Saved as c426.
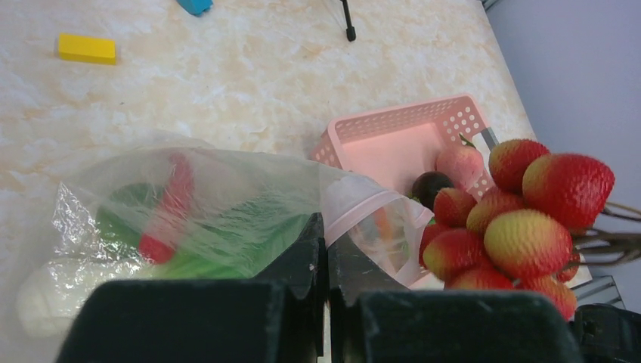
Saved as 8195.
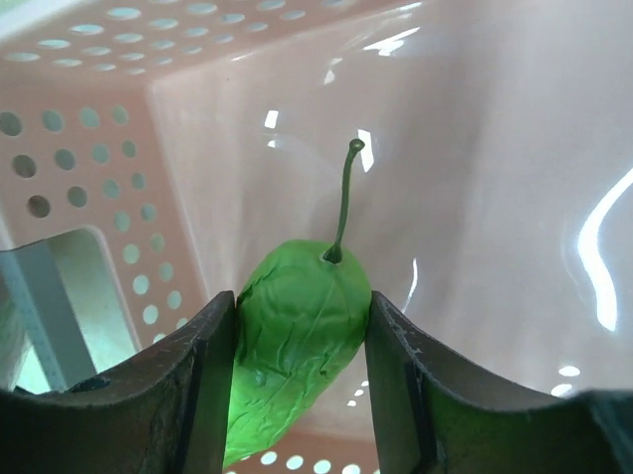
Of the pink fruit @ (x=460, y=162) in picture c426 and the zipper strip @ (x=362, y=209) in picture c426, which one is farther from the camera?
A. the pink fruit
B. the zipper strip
A
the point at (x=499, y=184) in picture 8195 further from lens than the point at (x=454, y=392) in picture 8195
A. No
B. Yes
B
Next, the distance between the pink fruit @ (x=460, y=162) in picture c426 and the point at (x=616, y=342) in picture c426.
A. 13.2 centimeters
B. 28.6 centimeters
B
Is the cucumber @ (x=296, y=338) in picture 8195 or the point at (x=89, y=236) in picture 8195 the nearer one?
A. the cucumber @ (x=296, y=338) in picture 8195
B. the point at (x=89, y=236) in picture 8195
A
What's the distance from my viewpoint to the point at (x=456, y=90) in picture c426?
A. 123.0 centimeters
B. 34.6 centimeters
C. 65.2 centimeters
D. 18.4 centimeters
C
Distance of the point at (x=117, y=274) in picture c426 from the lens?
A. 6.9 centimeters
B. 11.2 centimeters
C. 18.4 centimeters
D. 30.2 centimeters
D
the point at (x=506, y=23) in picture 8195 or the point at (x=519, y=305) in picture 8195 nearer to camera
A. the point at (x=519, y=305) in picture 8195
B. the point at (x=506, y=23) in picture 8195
B
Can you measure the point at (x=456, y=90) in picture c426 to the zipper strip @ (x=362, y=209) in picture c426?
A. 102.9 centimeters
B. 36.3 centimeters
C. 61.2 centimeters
C
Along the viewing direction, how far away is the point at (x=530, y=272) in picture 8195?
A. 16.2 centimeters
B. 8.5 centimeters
A
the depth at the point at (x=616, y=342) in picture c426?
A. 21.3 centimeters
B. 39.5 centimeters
B
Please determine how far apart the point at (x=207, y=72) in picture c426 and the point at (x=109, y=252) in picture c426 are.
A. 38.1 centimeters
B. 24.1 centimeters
B
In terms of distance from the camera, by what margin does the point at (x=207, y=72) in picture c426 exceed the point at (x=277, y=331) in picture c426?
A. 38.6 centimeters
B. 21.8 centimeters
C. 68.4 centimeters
A
